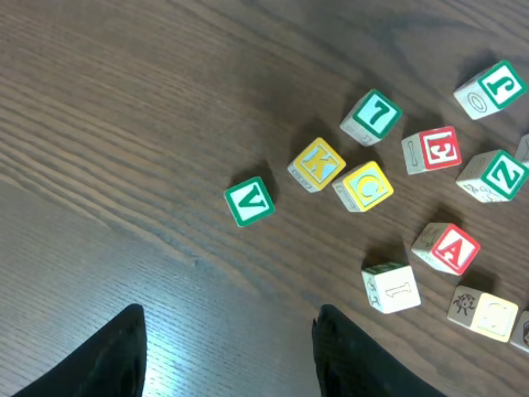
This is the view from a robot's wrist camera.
Input: From the camera's view, which way should the green-faced cube near column 493, row 176 be slid if it is meant to get closer to the yellow-faced cube near column 316, row 165 sideways: right or left?
Output: left
Input: One statement says the green-faced cube near column 493, row 176 is right of the image centre; another says it is left. Which should be rejected, the first or the second?
Output: the second
